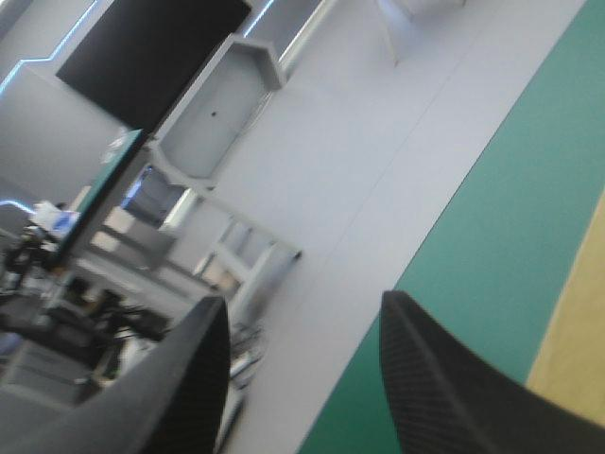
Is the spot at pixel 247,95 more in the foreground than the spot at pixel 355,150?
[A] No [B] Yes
A
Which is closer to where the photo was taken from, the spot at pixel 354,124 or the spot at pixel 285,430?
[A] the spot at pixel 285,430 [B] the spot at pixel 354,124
A
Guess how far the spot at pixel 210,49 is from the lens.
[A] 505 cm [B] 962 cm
A
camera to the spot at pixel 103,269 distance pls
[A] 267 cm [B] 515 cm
A
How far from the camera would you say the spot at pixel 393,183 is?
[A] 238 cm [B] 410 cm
A
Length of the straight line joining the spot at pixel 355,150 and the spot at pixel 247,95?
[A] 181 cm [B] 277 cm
B
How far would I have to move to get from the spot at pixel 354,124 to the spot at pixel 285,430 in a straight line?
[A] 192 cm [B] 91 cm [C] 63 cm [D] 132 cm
A
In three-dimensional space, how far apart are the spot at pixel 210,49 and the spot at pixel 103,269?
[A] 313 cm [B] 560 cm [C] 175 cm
A
